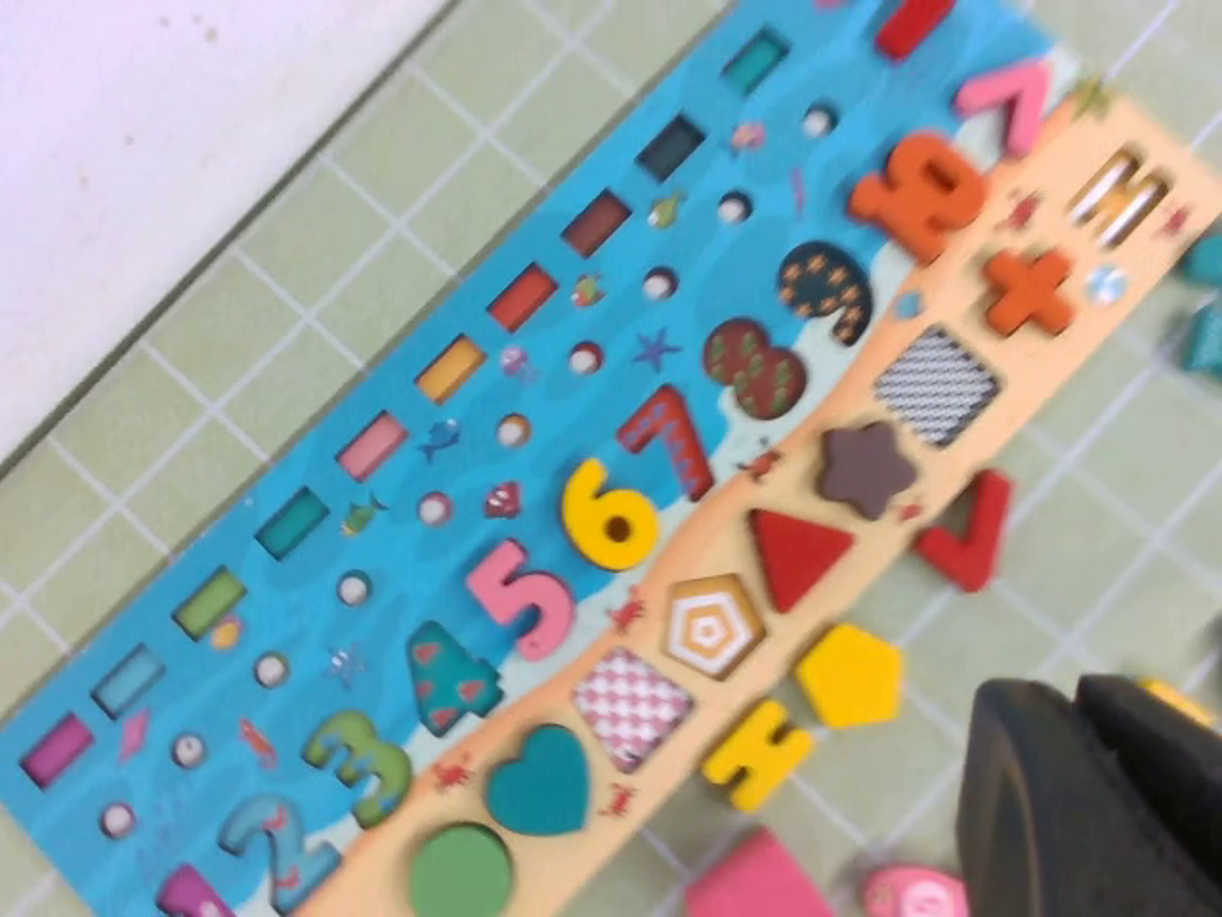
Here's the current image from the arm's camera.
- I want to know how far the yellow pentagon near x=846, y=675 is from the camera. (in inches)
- I'd say 15.9 inches.
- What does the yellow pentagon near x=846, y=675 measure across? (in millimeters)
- About 37 millimeters, judging by the image.
